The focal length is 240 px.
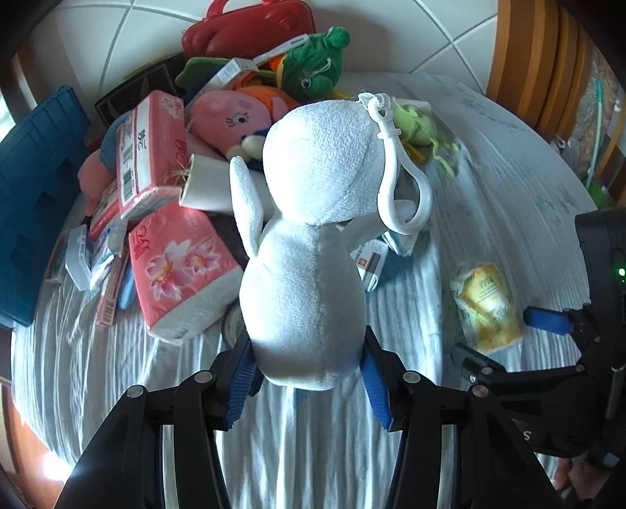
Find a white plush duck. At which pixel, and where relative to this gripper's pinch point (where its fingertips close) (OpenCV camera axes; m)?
[308,243], offset (0.000, -0.044, -0.038)

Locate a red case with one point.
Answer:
[250, 27]

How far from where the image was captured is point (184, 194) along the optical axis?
6.40 inches

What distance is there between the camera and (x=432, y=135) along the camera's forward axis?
252 millimetres

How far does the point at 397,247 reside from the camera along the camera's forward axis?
16.8 cm

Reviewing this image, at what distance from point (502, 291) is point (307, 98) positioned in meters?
0.320

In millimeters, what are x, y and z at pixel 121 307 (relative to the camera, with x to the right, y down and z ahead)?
(-199, 42, 199)

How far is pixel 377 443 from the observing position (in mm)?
134

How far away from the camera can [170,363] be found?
18.0 centimetres

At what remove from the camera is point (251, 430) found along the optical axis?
14.9 cm

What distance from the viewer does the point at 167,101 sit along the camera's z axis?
173 millimetres

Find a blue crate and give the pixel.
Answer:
(31, 204)

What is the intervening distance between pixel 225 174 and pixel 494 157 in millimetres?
386

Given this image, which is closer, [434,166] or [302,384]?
[302,384]

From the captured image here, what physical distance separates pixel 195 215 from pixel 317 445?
8.06 inches

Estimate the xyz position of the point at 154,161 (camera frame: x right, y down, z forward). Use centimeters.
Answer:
(-13.6, -9.4, 16.7)

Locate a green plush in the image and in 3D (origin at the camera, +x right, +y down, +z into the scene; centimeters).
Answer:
(313, 66), at (0.6, -26.4, 23.6)

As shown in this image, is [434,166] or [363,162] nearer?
[363,162]

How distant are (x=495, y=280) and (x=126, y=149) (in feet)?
1.213

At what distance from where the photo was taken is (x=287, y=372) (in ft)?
0.308

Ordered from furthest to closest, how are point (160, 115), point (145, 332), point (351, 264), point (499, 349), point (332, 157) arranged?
point (145, 332) → point (160, 115) → point (499, 349) → point (351, 264) → point (332, 157)
